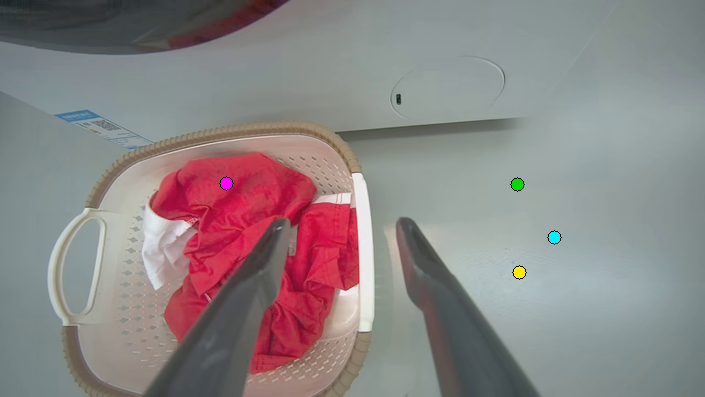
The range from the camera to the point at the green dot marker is 314 mm.
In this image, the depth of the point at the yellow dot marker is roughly 289 mm.
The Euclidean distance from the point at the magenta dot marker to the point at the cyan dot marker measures 339 mm.
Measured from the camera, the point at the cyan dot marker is 290 mm away.
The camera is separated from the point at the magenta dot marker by 244 mm.
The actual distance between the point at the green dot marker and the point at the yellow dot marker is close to 101 mm.
